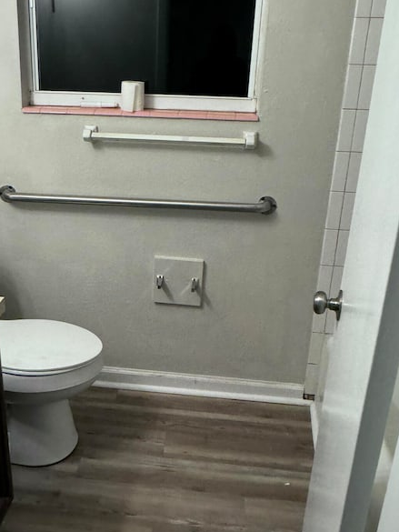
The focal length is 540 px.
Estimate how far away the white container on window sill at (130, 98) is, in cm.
200.4
